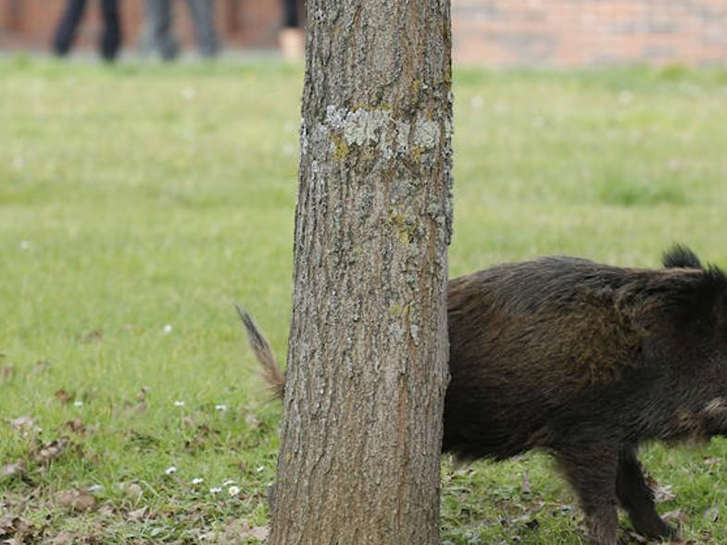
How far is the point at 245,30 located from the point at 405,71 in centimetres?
4406

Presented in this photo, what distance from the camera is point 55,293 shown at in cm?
2030

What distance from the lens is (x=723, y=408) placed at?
13.6m

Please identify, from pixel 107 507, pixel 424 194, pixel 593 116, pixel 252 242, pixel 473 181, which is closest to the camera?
pixel 424 194

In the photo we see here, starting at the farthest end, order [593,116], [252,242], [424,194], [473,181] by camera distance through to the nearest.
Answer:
[593,116] → [473,181] → [252,242] → [424,194]

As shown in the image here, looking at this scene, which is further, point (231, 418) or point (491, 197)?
point (491, 197)

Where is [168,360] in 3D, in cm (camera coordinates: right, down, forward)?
(-99, 44, 1789)

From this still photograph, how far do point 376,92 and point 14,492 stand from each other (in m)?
3.82

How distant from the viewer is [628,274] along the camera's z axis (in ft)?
44.1

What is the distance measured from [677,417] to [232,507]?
7.38 feet

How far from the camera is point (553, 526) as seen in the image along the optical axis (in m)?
14.6

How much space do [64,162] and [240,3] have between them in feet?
89.2

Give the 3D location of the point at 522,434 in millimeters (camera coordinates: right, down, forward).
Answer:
(598, 609, 13283)

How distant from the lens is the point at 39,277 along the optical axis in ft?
69.1

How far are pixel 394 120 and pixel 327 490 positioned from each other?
1.35 meters

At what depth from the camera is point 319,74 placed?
12052mm

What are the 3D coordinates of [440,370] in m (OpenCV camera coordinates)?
(0.27, 0.35, 12.46)

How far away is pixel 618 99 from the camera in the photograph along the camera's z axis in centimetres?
3560

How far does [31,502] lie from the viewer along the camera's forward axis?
14.9 meters

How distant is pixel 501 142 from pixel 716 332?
692 inches

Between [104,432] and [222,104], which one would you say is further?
[222,104]

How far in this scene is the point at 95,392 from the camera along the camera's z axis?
16861 millimetres

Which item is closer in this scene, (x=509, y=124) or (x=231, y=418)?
(x=231, y=418)
